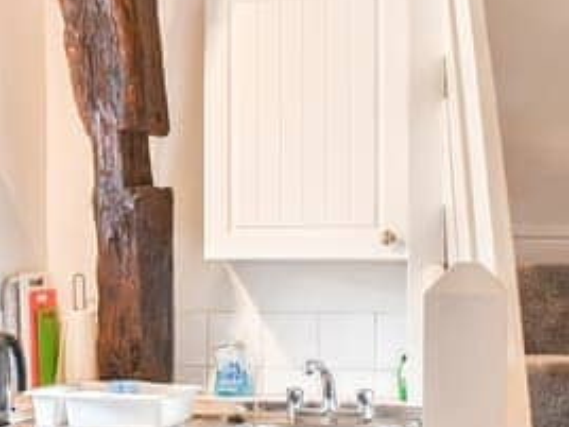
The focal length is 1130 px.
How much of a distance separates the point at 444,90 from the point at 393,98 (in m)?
1.05

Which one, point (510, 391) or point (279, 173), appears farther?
point (279, 173)

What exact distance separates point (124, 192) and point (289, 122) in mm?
512

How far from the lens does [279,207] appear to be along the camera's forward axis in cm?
326

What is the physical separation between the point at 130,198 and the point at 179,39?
64 centimetres

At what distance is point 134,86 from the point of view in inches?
124

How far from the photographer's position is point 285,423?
309cm

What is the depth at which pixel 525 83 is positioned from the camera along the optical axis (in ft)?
11.8

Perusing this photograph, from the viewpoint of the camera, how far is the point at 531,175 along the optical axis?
3557 millimetres

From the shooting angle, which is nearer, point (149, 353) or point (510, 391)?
point (510, 391)

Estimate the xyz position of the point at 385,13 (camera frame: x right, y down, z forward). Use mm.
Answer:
(272, -548, 3256)

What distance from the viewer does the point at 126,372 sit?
10.2 feet

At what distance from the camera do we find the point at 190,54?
11.6 ft

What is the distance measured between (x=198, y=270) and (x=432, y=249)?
154 cm

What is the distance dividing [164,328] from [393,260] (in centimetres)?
68

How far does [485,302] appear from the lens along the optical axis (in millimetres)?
1055

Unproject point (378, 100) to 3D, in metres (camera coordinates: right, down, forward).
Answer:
(0.26, -0.31, 3.24)

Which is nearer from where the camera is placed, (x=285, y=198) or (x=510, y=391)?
(x=510, y=391)

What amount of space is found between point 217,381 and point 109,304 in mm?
447

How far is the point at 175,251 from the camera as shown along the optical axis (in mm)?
3535

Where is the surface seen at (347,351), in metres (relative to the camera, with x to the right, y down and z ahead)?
(0.19, 0.42, 3.45)
